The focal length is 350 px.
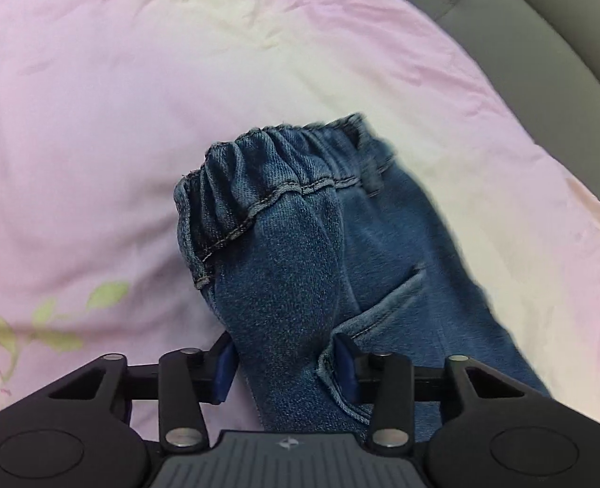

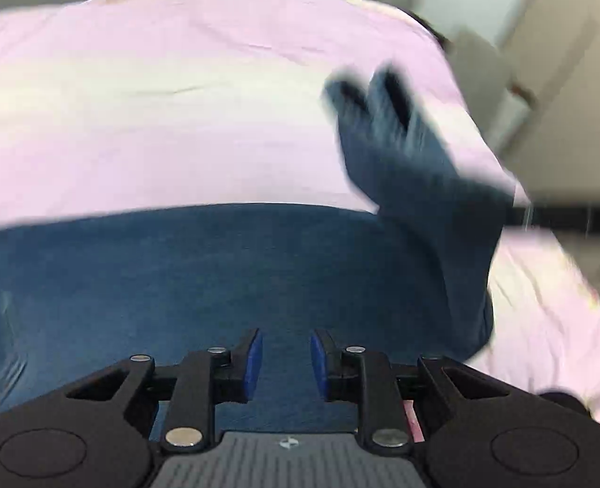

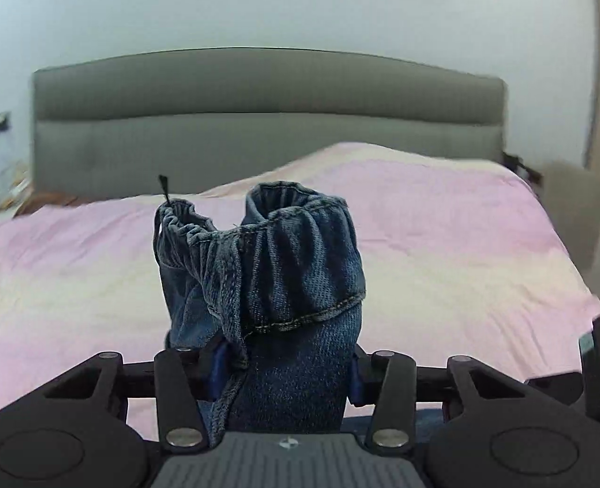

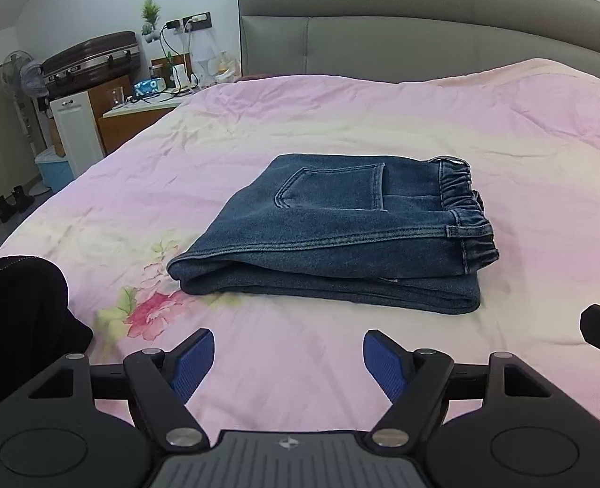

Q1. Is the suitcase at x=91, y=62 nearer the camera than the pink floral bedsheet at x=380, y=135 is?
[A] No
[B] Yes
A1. [A] No

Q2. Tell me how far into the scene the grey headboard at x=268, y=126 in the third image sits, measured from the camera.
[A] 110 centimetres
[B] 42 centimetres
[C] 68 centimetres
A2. [A] 110 centimetres

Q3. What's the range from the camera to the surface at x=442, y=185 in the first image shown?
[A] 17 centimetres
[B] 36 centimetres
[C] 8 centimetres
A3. [B] 36 centimetres

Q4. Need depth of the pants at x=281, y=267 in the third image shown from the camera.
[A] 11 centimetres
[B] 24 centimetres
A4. [A] 11 centimetres

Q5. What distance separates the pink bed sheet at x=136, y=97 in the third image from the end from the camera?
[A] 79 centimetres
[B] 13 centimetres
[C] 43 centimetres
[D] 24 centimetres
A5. [C] 43 centimetres

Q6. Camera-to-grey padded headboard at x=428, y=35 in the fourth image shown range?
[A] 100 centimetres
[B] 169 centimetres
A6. [A] 100 centimetres

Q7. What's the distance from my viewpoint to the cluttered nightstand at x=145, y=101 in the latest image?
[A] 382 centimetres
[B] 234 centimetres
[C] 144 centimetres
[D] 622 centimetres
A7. [C] 144 centimetres

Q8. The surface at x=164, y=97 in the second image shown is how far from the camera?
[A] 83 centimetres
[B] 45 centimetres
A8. [B] 45 centimetres

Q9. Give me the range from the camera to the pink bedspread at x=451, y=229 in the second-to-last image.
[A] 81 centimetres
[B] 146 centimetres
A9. [A] 81 centimetres

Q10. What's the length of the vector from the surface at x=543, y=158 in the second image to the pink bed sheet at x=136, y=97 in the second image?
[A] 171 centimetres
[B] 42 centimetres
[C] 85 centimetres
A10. [A] 171 centimetres

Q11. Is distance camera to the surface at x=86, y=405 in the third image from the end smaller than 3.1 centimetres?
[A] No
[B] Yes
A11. [A] No

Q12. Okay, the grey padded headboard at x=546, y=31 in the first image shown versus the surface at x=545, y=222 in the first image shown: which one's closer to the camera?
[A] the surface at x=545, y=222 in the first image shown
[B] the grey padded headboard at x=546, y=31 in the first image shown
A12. [A] the surface at x=545, y=222 in the first image shown

